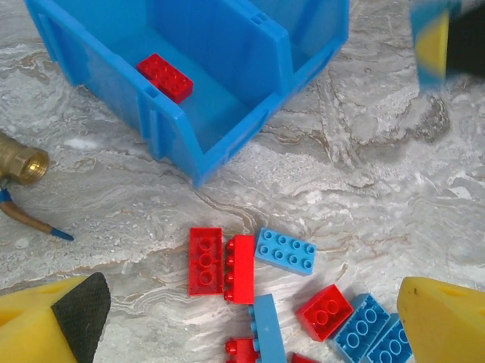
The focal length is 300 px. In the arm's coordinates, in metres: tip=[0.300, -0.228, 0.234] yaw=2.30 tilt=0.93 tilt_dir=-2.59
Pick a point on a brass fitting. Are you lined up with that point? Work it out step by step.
Brass fitting: pixel (19, 162)
Where the gripper would land if lowered vertically: (197, 317)
Offset right in the image ≈ -0.174 m
Offset up in the image ≈ 0.123 m
Image right, in the arm's axes = (cos(yaw), sin(yaw)) = (cos(2.30), sin(2.30)) = (-0.666, 0.746)
Image up, in the arm's axes = (-sin(yaw), cos(yaw)) = (-0.746, -0.666)
Move = offset right × image right + offset up × image up = -0.174 × (-0.666, 0.746) + 0.123 × (-0.746, -0.666) = (0.024, -0.212) m
Goal = tip + move = (0.300, -0.228) + (0.024, -0.212) = (0.324, -0.440) m
Distance to move = √(0.024² + (-0.212)²) = 0.213 m
Lined up (within 0.02 m)? 0.213 ≥ 0.02, so no
